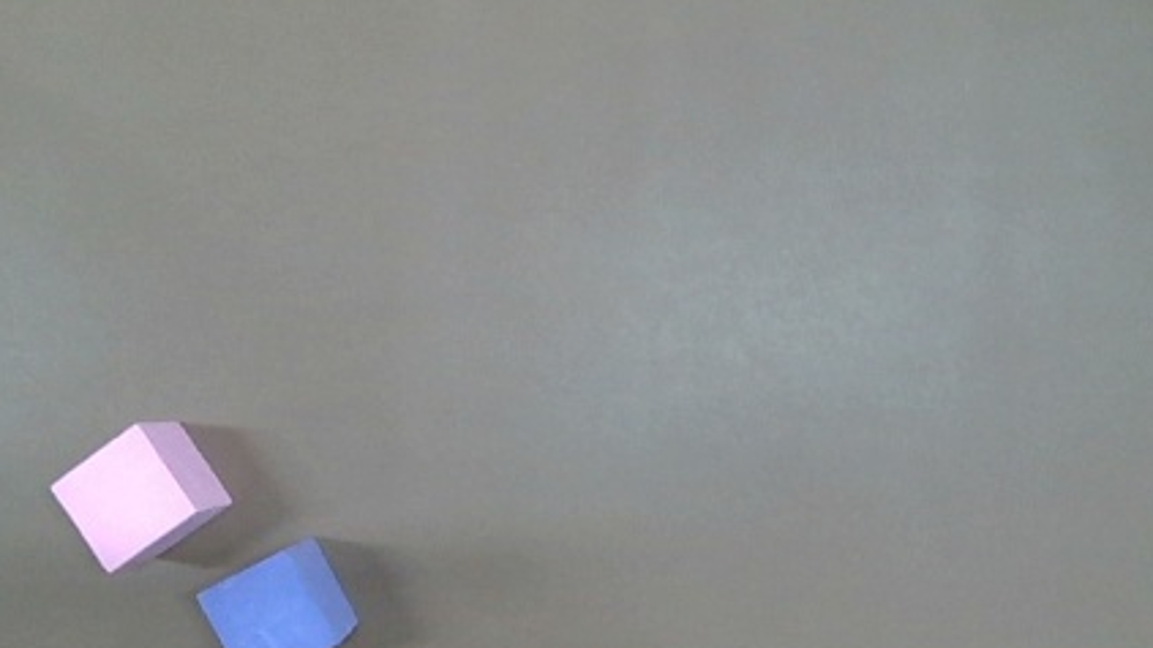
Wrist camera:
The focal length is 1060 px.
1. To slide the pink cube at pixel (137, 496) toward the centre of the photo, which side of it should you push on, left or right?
Left.
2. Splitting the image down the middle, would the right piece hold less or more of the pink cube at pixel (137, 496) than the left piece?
Less.
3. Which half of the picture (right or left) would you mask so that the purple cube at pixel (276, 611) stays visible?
Right.
